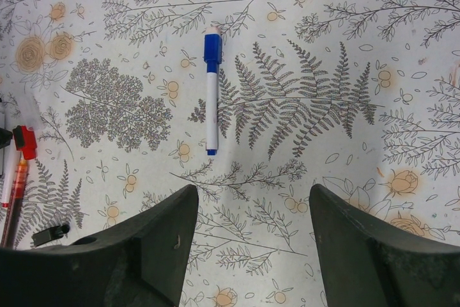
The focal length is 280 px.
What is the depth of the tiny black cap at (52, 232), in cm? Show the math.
True span ≈ 3.6 cm
Endpoints: (33, 240), (69, 227)
Apparent span = √((69 - 33)² + (240 - 227)²) = 38 px
Depth = focal length · true span / apparent span = 280 · 3.6 / 38 = 26.5 cm
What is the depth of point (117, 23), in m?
0.273
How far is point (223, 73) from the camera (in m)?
0.245
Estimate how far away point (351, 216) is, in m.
0.097
